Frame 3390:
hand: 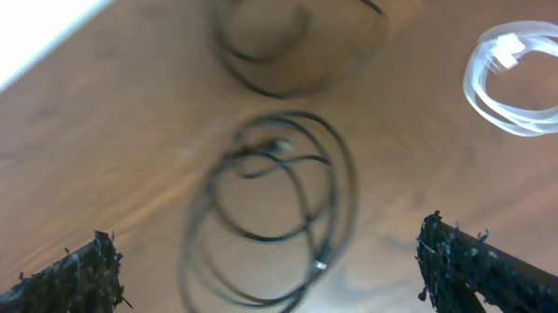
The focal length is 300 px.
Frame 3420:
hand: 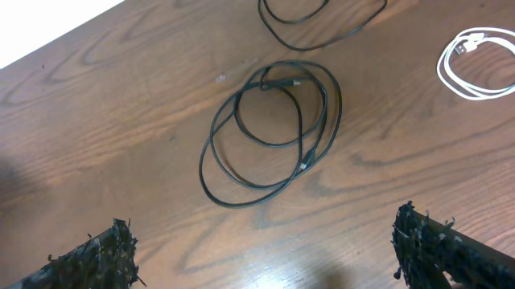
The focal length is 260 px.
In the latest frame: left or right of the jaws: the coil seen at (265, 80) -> Right.
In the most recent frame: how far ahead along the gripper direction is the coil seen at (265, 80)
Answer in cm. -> 38.2 centimeters.
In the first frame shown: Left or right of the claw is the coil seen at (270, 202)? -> Right.
